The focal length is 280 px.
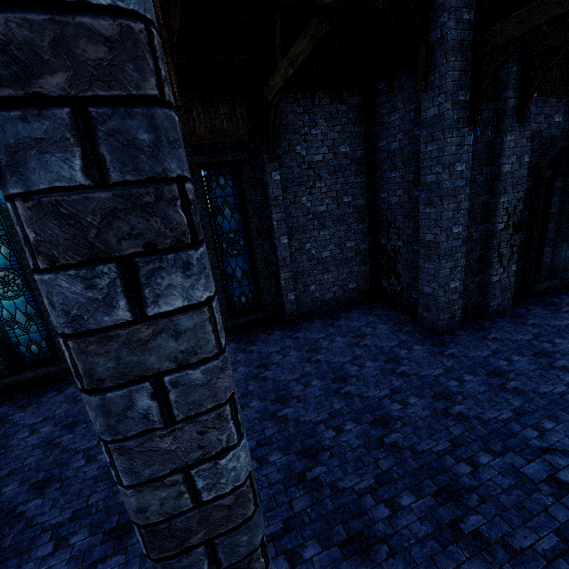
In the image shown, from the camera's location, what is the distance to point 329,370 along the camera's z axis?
7.14m

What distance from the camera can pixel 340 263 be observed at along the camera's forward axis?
33.4 ft

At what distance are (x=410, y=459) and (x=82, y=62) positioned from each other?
5756 mm

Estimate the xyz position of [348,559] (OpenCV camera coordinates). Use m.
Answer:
(0.78, 3.36, 3.47)

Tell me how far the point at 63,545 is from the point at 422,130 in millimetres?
10451

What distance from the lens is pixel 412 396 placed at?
5910 millimetres

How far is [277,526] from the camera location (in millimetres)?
3912

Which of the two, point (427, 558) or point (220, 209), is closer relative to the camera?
point (427, 558)

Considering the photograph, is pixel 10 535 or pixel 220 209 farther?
pixel 220 209

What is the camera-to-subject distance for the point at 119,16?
2.38 feet

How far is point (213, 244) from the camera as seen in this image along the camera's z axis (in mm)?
8727

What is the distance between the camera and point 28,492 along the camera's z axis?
4.92 metres

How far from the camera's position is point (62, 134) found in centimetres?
74

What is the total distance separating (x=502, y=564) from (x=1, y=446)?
29.4 feet

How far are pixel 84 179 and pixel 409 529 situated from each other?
5.01 meters

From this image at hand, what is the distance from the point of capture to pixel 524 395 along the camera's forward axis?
5.58m

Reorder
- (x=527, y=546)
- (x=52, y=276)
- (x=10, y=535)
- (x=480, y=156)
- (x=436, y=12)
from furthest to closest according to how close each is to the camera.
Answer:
(x=480, y=156) > (x=436, y=12) > (x=10, y=535) > (x=527, y=546) > (x=52, y=276)

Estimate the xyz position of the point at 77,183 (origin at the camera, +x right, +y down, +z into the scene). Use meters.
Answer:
(-0.56, -0.27, 0.77)

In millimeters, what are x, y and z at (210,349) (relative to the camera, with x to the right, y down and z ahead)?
(-266, 234, 1018)

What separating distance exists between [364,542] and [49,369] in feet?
28.7

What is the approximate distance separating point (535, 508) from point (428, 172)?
6.73m

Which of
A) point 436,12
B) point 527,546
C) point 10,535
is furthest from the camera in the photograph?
point 436,12
